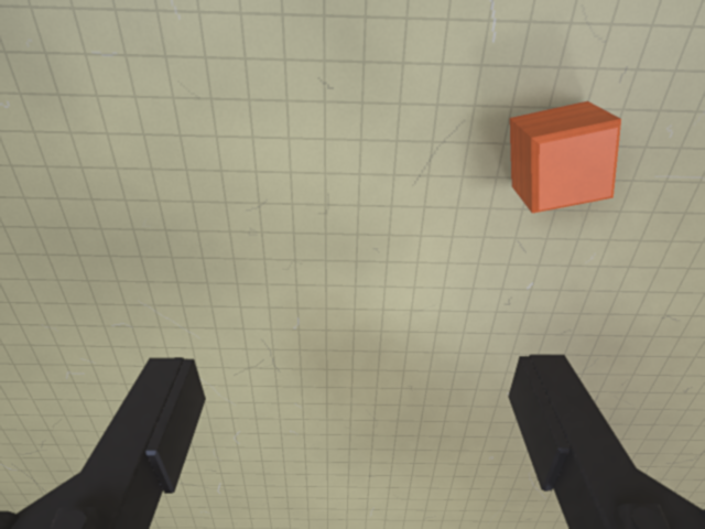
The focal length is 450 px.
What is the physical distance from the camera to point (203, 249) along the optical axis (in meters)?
0.155

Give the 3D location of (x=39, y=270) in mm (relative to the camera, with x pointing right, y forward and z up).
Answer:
(-112, 160, -2)

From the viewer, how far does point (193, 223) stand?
0.490ft

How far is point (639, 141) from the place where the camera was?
13.5 cm

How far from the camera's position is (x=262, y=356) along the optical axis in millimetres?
183

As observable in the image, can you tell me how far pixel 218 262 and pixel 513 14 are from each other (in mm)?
118

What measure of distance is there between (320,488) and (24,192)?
190 mm

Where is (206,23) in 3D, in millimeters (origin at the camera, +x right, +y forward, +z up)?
(-38, 117, 63)

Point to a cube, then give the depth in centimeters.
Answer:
(564,155), 11.4 centimeters

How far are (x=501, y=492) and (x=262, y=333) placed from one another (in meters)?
0.160

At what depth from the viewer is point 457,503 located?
24.3 centimetres

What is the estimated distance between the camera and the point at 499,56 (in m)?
0.122

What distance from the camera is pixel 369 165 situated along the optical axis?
0.139 meters

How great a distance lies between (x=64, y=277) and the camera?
0.161 meters

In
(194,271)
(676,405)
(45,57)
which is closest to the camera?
(45,57)

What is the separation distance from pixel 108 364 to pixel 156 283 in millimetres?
51

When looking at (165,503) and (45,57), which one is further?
(165,503)

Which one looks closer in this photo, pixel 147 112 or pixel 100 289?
pixel 147 112
